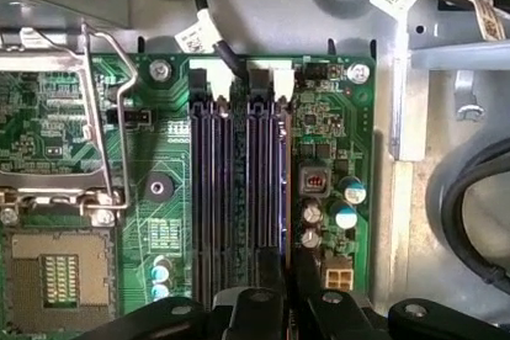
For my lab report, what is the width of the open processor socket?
Around 0.040 metres
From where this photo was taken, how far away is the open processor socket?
Around 0.186 metres
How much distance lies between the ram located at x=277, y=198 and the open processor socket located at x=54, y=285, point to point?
Around 0.095 metres
